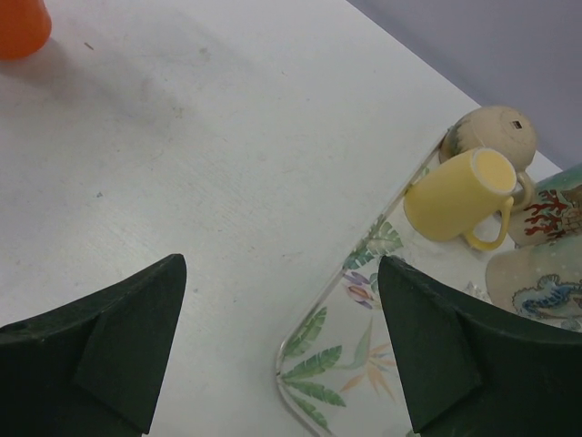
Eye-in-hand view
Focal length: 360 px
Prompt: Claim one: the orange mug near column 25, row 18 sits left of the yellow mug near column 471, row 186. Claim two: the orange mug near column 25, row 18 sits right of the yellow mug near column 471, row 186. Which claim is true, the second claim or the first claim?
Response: the first claim

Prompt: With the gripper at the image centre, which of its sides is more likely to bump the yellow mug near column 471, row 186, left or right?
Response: right

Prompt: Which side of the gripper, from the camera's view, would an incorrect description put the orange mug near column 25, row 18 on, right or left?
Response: right

